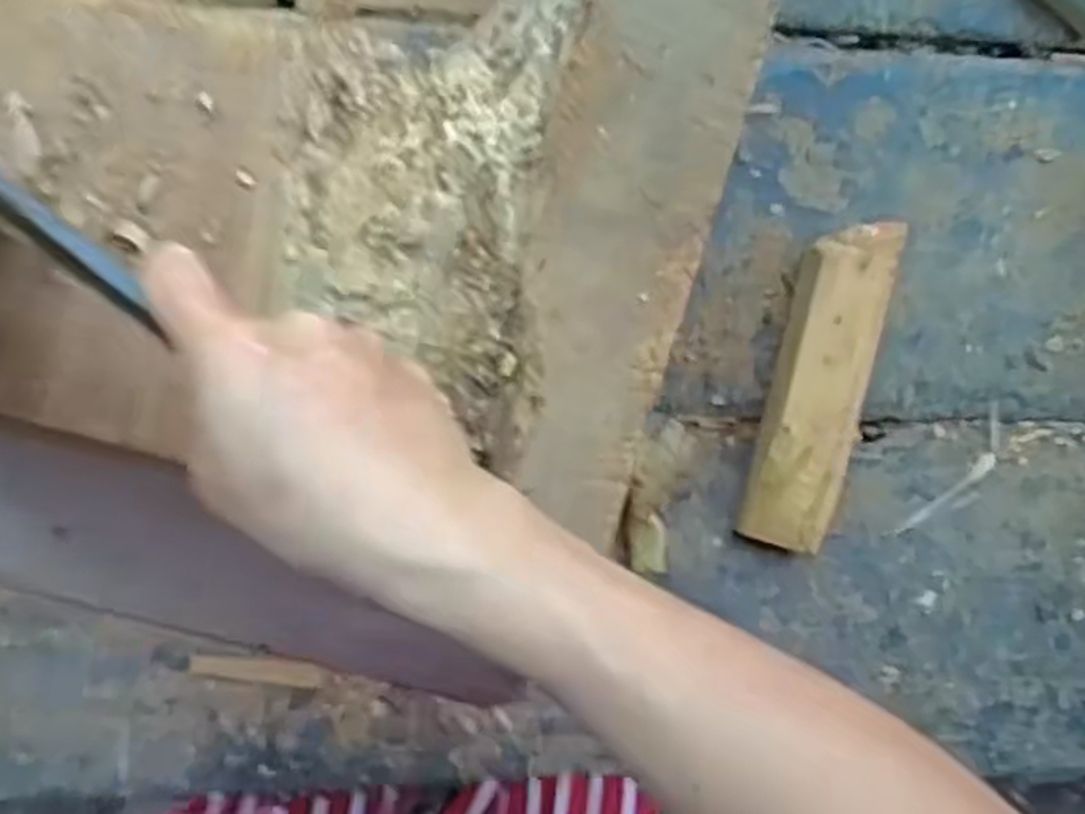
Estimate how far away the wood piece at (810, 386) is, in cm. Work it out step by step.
Edges: (861, 224), (779, 548)
True size ≈ 19.2 cm
Apparent size = √((861 - 779)² + (548 - 224)²) = 334 px
Focal length ≈ 1040 px
Depth = focal length · true size / apparent size = 1040 · 19.2 / 334 = 59.8 cm
